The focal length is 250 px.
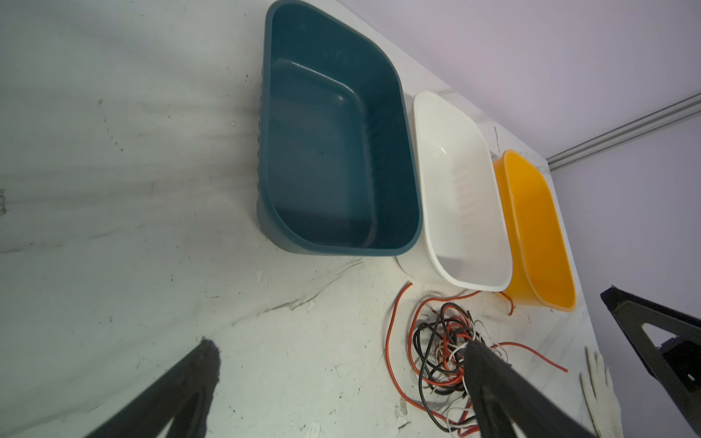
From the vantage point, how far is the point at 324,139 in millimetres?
295

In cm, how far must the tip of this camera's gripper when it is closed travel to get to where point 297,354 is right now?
14.3

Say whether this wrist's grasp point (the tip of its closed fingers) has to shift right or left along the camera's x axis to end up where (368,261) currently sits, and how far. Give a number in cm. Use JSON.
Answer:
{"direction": "right", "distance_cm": 2.9}

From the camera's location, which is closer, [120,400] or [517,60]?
[120,400]

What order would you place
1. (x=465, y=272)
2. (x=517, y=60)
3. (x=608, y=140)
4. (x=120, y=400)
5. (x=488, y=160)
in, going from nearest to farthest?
(x=120, y=400) → (x=465, y=272) → (x=488, y=160) → (x=517, y=60) → (x=608, y=140)

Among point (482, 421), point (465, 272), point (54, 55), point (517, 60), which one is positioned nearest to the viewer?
point (482, 421)

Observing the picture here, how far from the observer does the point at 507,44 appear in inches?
18.47

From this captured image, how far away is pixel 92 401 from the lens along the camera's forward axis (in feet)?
0.486

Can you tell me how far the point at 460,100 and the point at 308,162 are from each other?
42.9 centimetres

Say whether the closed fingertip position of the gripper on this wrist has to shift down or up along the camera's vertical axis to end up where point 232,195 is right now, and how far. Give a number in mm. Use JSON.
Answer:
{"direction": "up", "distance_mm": 68}

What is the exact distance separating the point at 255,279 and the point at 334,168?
5.70 inches

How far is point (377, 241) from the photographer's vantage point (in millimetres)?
278

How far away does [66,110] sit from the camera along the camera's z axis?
0.180 metres

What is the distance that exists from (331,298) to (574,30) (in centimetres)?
60.7

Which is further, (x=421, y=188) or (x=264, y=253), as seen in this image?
(x=421, y=188)

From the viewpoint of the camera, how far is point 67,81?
7.30 inches

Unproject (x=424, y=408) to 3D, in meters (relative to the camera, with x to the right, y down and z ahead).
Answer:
(0.086, 0.192, 0.262)

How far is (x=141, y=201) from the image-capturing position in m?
0.188

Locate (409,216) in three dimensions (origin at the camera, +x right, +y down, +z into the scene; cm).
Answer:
(6.9, 0.1, 25.9)

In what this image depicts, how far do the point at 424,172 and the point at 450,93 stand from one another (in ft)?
0.791

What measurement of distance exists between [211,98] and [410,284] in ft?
0.949

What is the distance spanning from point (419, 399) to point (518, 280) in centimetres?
20.5

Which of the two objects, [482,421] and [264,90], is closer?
[482,421]

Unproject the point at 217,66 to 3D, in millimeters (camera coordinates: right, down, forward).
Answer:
(-130, -143, 253)

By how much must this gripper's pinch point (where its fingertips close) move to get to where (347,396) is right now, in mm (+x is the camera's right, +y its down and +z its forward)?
(4, 105, 134)

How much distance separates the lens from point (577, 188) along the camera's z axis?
704mm

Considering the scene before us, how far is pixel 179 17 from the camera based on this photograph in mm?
247
